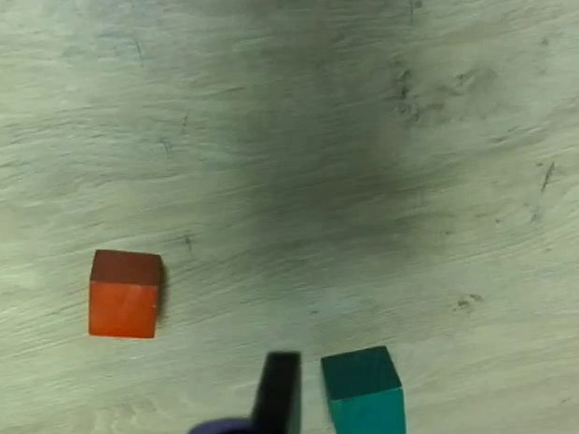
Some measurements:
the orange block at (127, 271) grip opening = 4.0 centimetres
